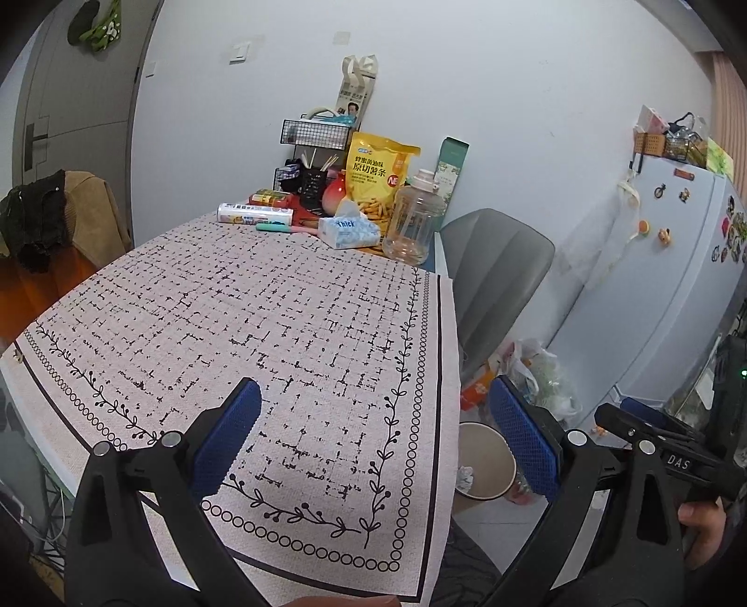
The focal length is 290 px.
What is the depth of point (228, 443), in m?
0.082
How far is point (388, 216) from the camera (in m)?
0.832
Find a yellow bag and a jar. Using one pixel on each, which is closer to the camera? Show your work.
Yellow bag: at (377, 161), depth ≈ 76.0 cm
Jar: at (419, 207), depth ≈ 63.5 cm
Depths: 63.5 < 76.0
Closer: jar
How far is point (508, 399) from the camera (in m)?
0.096
